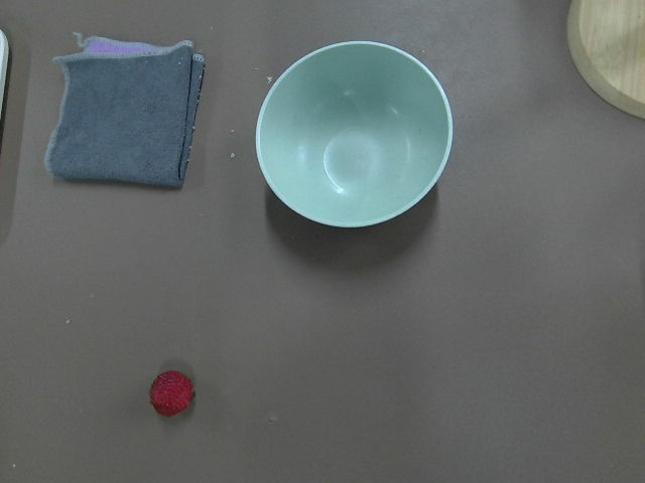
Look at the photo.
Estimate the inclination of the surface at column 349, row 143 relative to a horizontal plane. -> 3 degrees.
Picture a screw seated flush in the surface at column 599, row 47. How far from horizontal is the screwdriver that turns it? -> 89 degrees.
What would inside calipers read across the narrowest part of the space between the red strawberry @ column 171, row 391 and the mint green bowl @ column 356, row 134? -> 15 centimetres.
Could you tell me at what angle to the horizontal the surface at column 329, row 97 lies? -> 55 degrees.
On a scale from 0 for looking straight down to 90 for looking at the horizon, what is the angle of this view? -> 13 degrees.
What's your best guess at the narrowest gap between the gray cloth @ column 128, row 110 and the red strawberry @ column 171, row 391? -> 15 centimetres.
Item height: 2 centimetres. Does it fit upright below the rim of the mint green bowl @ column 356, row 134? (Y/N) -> Y.
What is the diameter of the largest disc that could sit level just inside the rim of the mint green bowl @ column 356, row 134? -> 13 centimetres.
